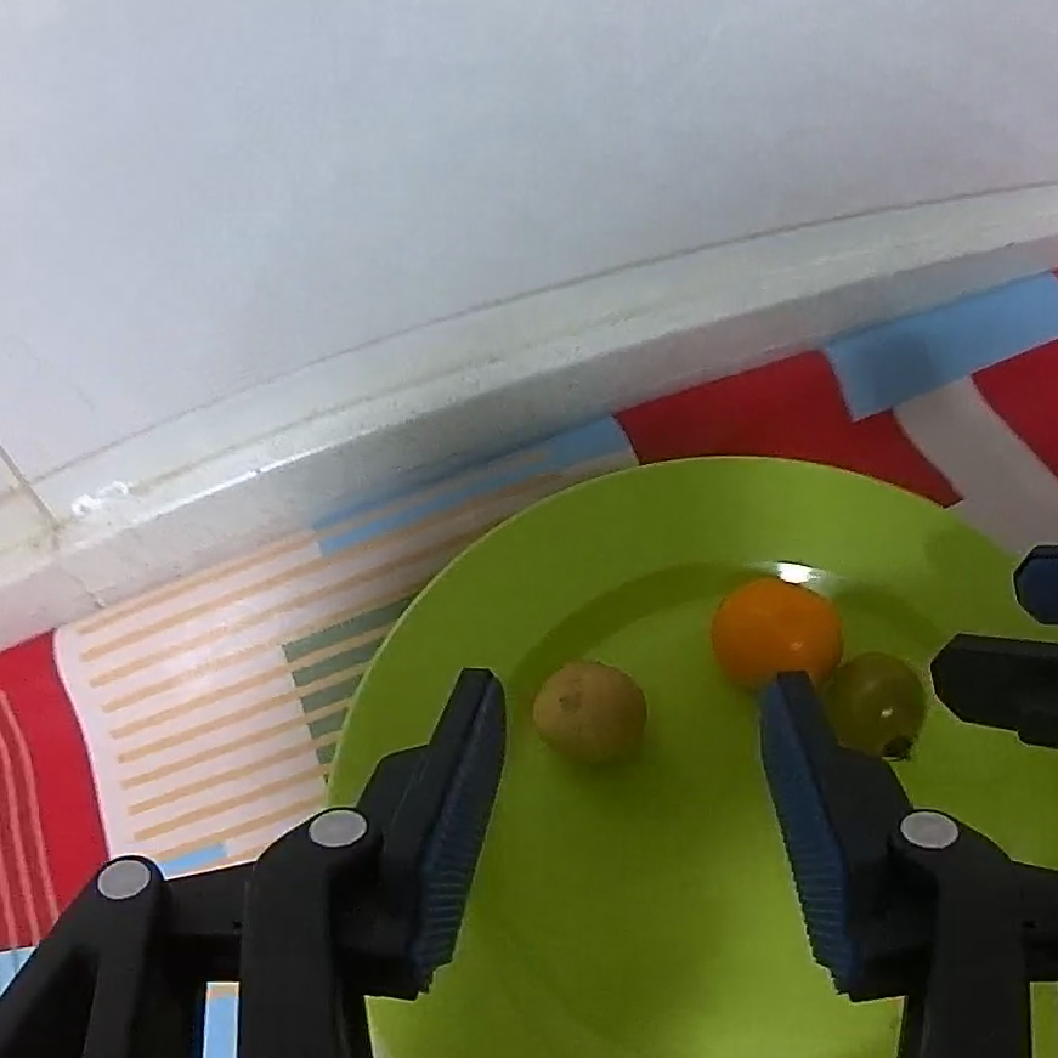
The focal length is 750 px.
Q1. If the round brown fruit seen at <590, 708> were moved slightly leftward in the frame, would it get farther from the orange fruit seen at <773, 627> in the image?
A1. Yes.

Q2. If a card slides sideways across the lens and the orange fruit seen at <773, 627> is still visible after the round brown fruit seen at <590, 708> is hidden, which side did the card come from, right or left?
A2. Left.

